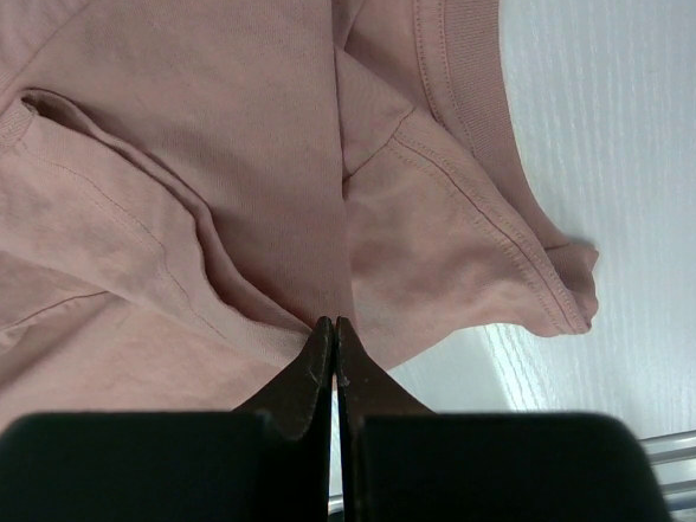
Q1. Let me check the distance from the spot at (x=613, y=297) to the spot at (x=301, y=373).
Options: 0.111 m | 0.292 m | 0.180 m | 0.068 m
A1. 0.180 m

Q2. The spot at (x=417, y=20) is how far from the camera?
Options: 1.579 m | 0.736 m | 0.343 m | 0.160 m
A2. 0.160 m

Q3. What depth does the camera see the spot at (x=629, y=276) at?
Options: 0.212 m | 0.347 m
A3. 0.212 m

